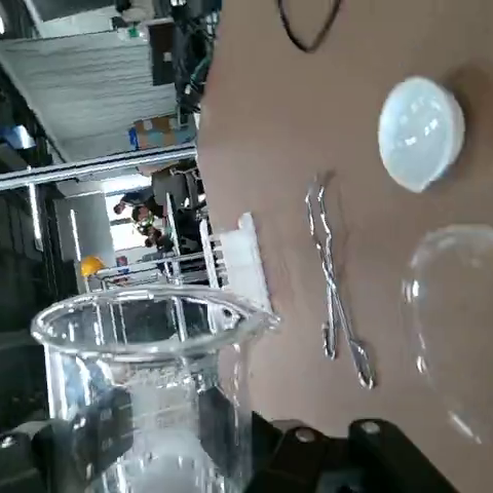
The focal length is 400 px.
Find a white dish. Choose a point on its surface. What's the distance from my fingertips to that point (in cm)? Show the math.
Where the fingertips would meet: at (170, 387), depth ≈ 15.6 cm
White dish: at (422, 122), depth ≈ 24.7 cm
Ahead = object depth - fingertip depth = 24.7 - 15.6 = 9.1 cm
Right of the fingertips ≈ 15.2 cm
Down from the fingertips ≈ -13.3 cm
Total distance = √(ahead² + right² + down²) = √(9.1² + 15.2² + (-13.3)²) = 22.2 cm
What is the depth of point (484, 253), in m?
0.241
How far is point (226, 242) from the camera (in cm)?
79.2
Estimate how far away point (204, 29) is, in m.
0.853
